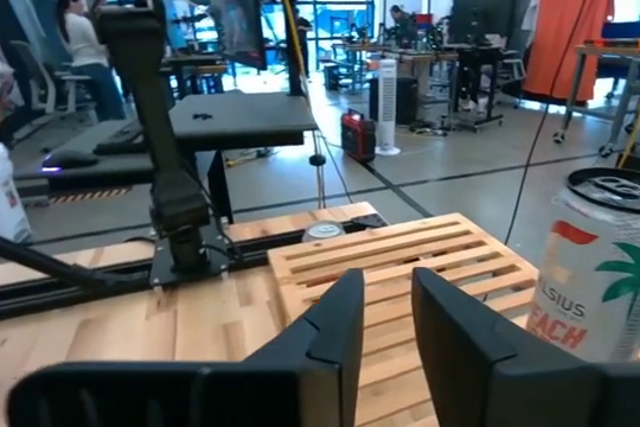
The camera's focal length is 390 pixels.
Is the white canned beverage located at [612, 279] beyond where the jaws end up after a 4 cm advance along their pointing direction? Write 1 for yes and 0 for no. 1
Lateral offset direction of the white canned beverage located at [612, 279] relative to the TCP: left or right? Right.
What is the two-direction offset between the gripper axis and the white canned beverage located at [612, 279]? 11.2 cm right, then 3.6 cm down.
